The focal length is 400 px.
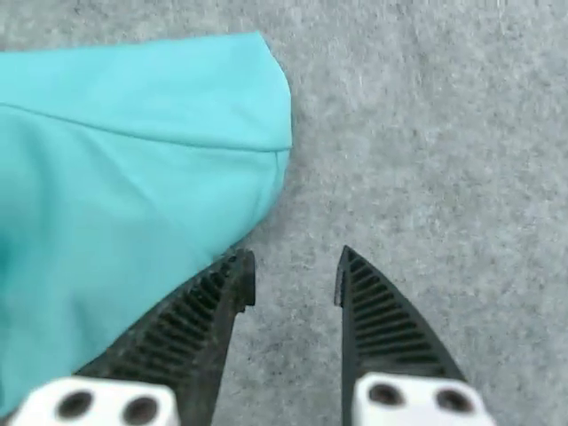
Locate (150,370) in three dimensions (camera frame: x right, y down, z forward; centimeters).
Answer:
(-2.7, 3.4, 8.4)

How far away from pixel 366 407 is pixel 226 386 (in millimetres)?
117

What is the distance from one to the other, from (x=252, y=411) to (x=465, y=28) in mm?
201

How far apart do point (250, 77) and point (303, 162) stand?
0.04 metres

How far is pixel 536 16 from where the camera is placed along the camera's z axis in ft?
0.65

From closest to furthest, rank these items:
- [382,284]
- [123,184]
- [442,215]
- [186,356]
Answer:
1. [186,356]
2. [382,284]
3. [123,184]
4. [442,215]

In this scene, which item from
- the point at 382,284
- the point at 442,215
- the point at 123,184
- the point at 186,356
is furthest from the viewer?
the point at 442,215

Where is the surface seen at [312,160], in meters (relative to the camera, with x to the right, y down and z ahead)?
(0.015, -0.022, 0.182)

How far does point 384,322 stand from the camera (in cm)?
9.7

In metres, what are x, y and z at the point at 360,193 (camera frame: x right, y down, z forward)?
(0.037, -0.007, 0.184)

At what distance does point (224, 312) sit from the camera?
105mm

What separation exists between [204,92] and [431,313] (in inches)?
5.63

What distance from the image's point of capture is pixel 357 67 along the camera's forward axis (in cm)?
18.6

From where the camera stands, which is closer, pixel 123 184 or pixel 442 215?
pixel 123 184

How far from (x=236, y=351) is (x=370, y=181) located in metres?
0.10

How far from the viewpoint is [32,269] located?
0.540ft

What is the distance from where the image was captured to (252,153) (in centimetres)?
17.5

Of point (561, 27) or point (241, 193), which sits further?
point (561, 27)

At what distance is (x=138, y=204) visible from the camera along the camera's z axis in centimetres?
16.4

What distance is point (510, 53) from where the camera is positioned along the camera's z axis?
19.5 cm

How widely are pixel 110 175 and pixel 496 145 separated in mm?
175

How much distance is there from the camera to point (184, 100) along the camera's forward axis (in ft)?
0.57

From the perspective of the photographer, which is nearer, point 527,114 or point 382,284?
point 382,284
